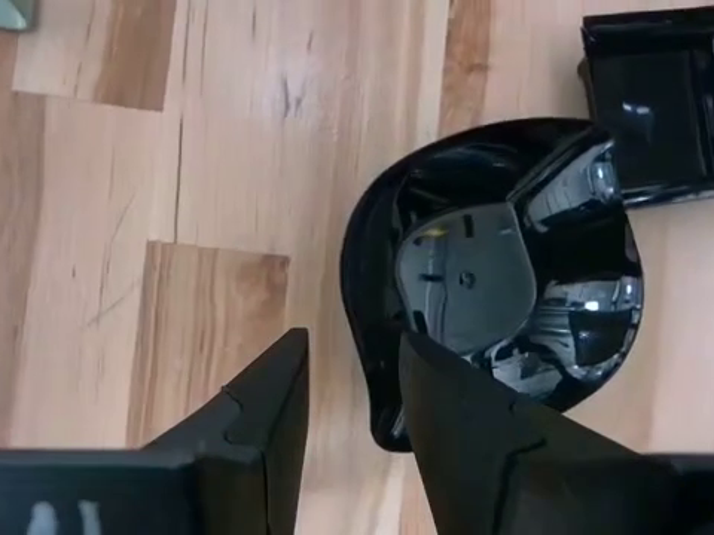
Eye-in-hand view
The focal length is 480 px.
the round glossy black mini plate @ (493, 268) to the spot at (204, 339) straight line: 9.0 cm.
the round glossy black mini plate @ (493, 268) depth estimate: 14.0 cm.
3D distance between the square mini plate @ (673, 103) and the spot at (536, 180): 6.9 cm.
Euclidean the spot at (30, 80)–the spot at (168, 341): 9.1 cm.
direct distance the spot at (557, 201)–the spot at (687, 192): 6.1 cm.
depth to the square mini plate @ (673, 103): 17.0 cm.
